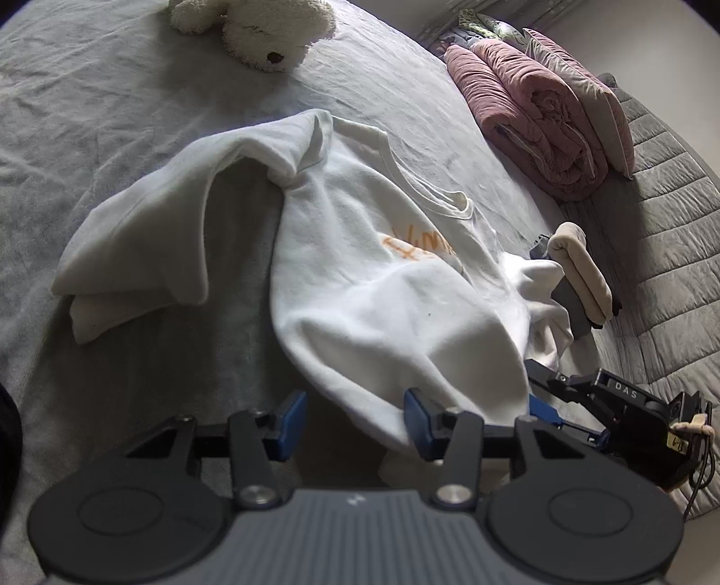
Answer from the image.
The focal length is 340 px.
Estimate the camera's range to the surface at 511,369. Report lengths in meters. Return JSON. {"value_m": 0.174}
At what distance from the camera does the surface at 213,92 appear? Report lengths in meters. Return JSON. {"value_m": 0.242}
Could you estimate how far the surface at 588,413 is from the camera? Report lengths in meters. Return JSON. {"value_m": 0.442}
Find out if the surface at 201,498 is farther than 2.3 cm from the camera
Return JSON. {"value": true}
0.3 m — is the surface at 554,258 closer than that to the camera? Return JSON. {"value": false}
